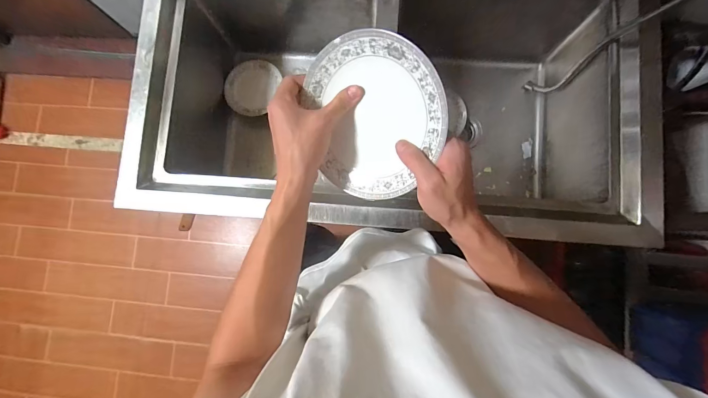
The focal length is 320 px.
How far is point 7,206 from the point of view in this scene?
4.830 ft

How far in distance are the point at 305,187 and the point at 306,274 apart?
0.273 metres

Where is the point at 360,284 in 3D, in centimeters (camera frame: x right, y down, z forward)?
(0.8, 10.6, 40.3)

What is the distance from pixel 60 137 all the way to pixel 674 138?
253.0 centimetres

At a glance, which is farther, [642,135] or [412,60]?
[642,135]

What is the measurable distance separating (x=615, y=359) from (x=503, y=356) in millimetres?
68

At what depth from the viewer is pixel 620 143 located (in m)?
0.647

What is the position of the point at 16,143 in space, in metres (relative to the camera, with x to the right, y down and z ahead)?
(-1.559, -0.257, 1.497)

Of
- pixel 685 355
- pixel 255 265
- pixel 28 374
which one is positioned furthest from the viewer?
pixel 28 374

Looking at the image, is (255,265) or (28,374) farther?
(28,374)

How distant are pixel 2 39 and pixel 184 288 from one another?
1.388 meters

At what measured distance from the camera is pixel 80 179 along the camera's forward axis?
5.005ft

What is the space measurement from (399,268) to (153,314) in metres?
1.485

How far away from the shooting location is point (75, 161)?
149.9 centimetres

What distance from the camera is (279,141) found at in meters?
0.350

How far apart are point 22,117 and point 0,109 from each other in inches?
3.78

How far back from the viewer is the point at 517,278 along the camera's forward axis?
35.8cm

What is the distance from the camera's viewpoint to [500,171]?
3.062ft

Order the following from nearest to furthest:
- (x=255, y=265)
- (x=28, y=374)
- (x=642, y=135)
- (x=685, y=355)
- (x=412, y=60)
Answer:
(x=412, y=60) < (x=255, y=265) < (x=642, y=135) < (x=685, y=355) < (x=28, y=374)

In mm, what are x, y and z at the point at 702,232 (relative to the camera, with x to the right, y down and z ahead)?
(1272, 121, 1185)

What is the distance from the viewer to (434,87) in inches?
12.17

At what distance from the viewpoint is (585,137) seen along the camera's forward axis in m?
0.730

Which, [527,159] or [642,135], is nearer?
[642,135]
